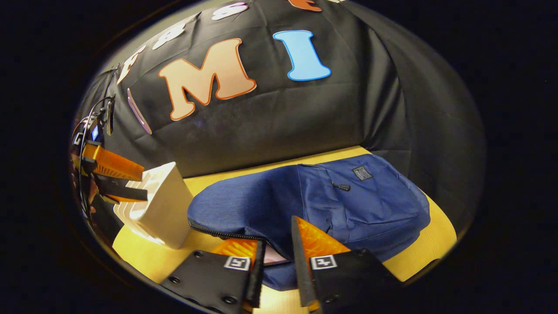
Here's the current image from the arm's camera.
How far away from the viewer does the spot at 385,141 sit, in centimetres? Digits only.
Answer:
58.3
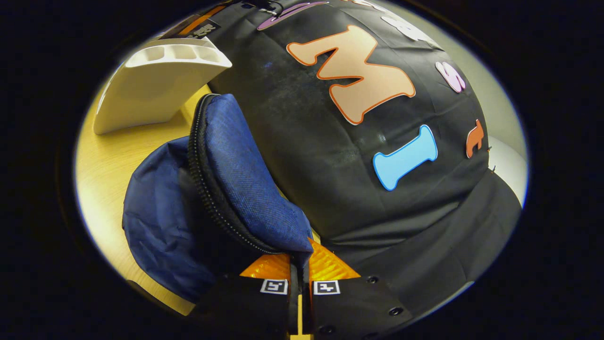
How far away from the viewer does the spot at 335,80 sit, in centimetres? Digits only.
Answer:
38.2
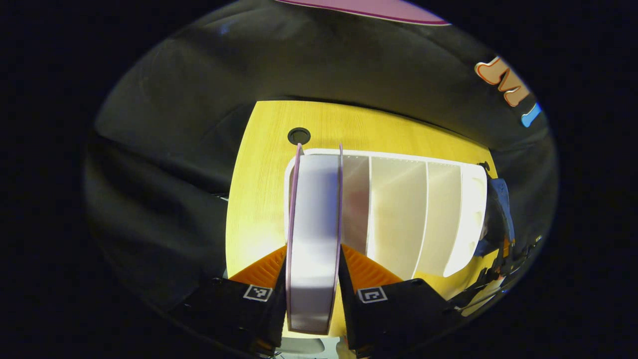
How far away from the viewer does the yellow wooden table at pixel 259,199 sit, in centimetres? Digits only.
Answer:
29.9
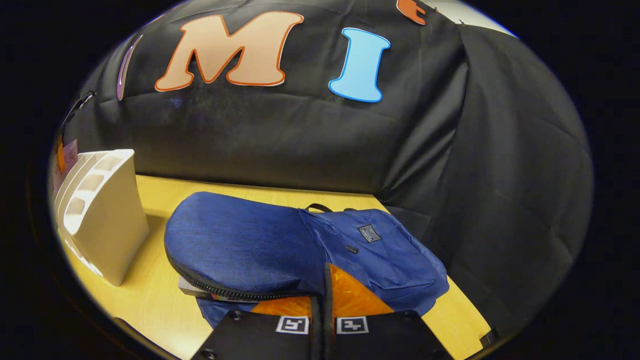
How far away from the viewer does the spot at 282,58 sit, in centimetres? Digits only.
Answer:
39.6
